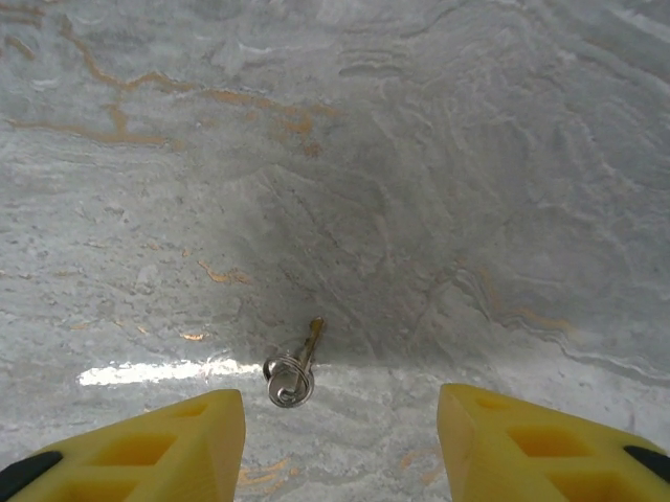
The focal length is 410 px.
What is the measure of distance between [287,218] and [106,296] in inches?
2.36

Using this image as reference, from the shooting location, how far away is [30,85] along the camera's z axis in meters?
0.112

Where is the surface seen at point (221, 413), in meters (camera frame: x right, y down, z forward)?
(-0.022, 0.031, 0.079)

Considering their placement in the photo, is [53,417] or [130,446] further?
[53,417]

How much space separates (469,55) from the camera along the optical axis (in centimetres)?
11.2

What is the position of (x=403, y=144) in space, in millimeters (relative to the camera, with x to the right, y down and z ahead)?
(19, -30, 116)

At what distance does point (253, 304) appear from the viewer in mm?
123

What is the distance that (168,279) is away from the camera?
122 millimetres

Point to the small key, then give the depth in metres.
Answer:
(312, 340), 0.126 metres

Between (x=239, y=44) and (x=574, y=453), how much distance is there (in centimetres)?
11.9

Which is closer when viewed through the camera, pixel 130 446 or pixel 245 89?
pixel 130 446

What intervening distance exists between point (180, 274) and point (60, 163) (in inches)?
1.81

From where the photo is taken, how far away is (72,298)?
12.2 centimetres

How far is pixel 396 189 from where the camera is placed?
11.8 cm

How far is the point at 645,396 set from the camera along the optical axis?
13.1cm

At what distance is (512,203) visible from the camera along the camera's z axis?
0.392ft

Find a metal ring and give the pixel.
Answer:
(288, 379)

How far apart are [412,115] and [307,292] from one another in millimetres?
59
